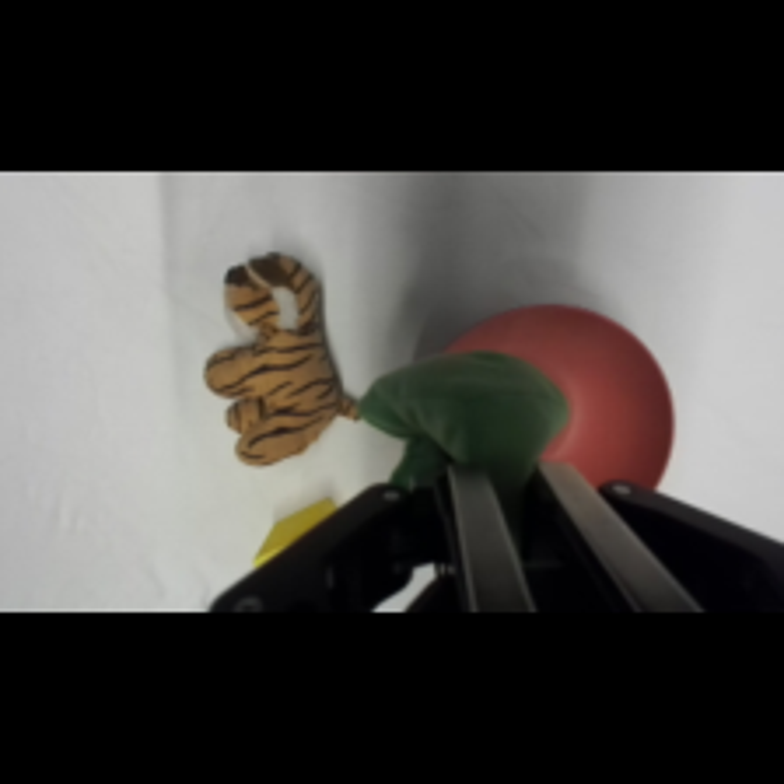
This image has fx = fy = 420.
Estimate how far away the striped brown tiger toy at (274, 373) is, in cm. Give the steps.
Actual size ≈ 12.5 cm
Opposite edges: (242, 264), (297, 452)
Apparent size = √((297 - 242)² + (452 - 264)²) = 196 px
Depth = focal length × actual size / apparent size = 420 × 12.5 / 196 = 26.8 cm
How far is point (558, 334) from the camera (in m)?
0.29
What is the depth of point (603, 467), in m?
0.31
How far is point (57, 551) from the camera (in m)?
0.36
